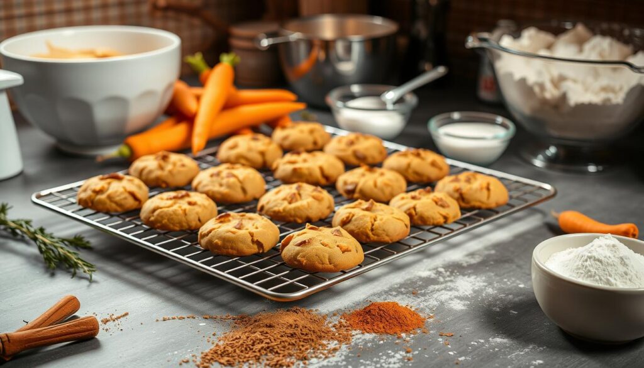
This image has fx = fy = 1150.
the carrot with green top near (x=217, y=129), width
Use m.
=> Approximately 0.026 m.
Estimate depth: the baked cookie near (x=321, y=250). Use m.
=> Approximately 0.858 m.
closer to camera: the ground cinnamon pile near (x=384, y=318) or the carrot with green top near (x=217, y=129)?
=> The ground cinnamon pile.
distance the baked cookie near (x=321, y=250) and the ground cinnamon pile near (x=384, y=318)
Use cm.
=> Approximately 7.3 cm.
